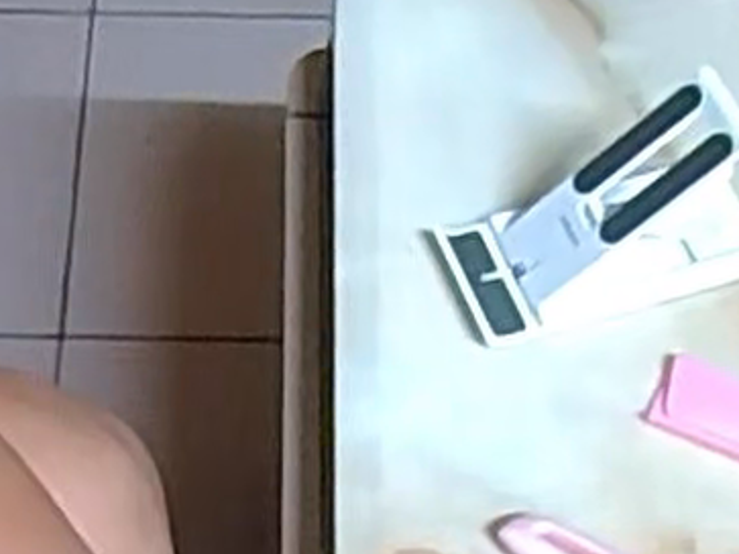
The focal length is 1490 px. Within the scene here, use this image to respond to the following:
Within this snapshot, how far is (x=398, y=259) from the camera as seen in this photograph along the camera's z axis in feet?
1.800

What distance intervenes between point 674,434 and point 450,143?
5.55 inches

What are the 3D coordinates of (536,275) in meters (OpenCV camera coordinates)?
(0.059, 0.000, 0.541)

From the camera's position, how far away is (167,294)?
1040 mm

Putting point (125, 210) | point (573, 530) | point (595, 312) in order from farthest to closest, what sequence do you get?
1. point (125, 210)
2. point (595, 312)
3. point (573, 530)

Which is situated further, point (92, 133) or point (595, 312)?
point (92, 133)

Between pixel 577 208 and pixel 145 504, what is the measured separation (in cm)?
19.0

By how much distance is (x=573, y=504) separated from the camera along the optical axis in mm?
504

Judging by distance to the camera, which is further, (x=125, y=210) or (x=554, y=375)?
(x=125, y=210)

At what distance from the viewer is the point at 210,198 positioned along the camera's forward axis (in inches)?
40.72

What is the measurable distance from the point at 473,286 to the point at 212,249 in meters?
0.498

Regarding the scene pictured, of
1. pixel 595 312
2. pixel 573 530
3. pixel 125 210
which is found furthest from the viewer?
pixel 125 210

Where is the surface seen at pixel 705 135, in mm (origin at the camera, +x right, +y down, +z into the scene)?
(110, -46, 511)

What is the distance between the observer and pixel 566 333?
54.0cm

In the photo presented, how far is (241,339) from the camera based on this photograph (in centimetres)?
101.6

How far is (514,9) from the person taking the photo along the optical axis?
61.9 cm

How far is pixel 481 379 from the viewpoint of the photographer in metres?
0.528

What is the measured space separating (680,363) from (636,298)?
1.23 inches

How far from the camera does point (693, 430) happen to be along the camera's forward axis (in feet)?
1.710

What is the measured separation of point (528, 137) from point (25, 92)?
637mm

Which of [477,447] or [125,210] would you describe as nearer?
[477,447]

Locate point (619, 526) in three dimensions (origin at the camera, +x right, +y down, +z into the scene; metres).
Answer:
(0.082, 0.082, 0.500)

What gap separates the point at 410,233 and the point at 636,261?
82 millimetres
